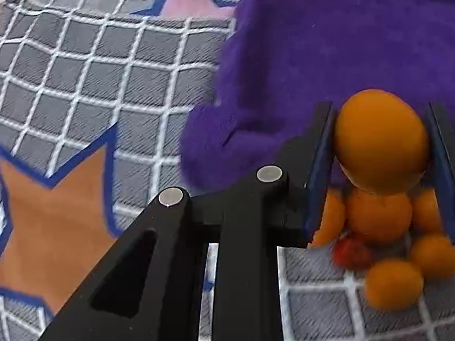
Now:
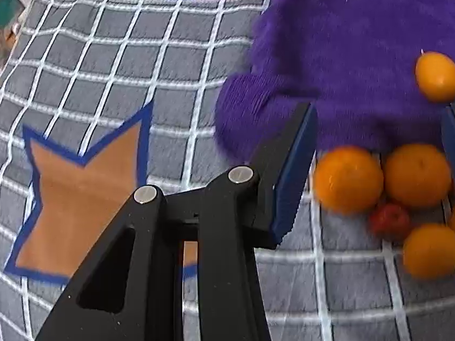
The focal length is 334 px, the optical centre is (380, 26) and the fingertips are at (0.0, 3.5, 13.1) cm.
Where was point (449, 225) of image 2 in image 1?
[409, 259]
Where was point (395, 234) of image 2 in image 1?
[356, 267]
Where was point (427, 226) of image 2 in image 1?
[387, 260]
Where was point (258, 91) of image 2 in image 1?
[223, 120]
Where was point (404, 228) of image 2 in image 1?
[365, 262]
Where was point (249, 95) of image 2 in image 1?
[214, 124]
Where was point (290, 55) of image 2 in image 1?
[256, 84]
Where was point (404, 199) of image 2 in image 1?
[365, 234]
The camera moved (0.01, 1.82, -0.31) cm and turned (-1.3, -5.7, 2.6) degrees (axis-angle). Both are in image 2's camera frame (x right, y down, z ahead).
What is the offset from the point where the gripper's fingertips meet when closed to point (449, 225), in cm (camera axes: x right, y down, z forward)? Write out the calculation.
Match in image 1: (409, 259)
Lens distortion: too large to triangulate
Depth ≈ 16.8 cm
Right of the camera ≈ 4.1 cm
Down from the camera ≈ 11.7 cm
From the fingertips = (right, down, depth) - fingertips = (4.1, 11.7, 16.8) - (0.0, 3.5, 13.1) = (4.1, 8.2, 3.7) cm
Would closing now pinch that exact spot? no
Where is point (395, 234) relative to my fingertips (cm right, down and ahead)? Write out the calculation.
Match in image 1: (356, 267)
Lens distortion: too large to triangulate
Depth ≈ 16.2 cm
Right of the camera ≈ 0.8 cm
Down from the camera ≈ 11.8 cm
From the fingertips = (right, down, depth) - fingertips = (0.8, 11.8, 16.2) - (0.0, 3.5, 13.1) = (0.8, 8.3, 3.1) cm
Would closing now pinch that exact spot? no
